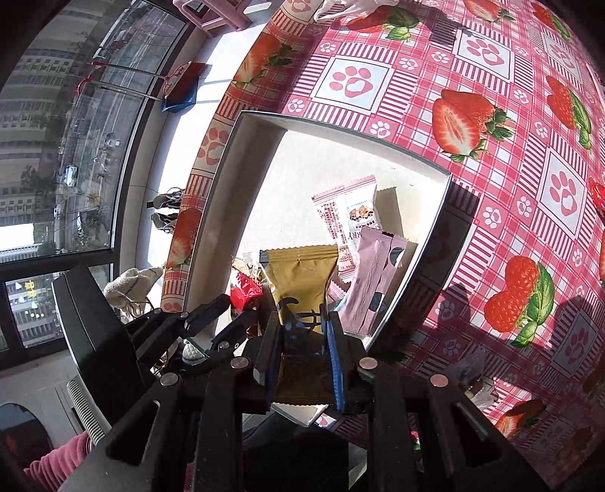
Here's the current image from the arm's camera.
What distance separates the point at (x=263, y=239) from the camera, in inches? No need to be exact.
10 inches

Camera-to-desk located at (x=492, y=189) range, in inches? No need to be exact.
6 inches

Where in the image do you see the mustard-yellow packet, and how far from the camera (in inches)?
(x=303, y=280), 4 inches

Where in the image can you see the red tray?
No red tray in view, so I can't say.

How far is the point at (x=354, y=208) from where the picture was taken, in inches? No need to be exact.
8 inches

Check whether the camera can see a white tray. Reply YES or NO.
YES

